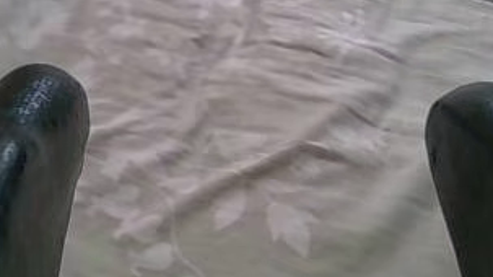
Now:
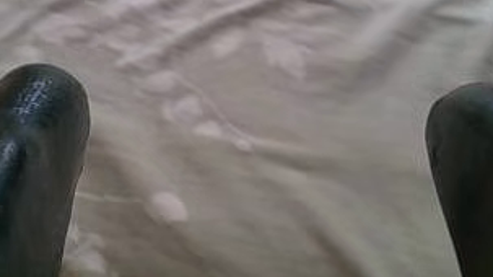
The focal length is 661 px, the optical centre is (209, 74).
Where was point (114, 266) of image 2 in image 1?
out of view
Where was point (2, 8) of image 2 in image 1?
out of view
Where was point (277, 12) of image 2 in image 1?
[284, 170]
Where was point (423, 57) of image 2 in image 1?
[435, 228]
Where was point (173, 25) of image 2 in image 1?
[174, 184]
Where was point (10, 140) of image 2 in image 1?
on the gripper
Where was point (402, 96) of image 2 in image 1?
out of view
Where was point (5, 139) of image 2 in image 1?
on the gripper
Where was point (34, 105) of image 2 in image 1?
on the gripper
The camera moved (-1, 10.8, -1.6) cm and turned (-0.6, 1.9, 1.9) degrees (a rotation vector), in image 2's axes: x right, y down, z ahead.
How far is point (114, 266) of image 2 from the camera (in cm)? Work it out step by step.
In image 1: out of view, so can't triangulate
Depth ≈ 34.6 cm
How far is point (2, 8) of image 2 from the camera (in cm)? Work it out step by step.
In image 1: out of view, so can't triangulate
Depth ≈ 45.9 cm
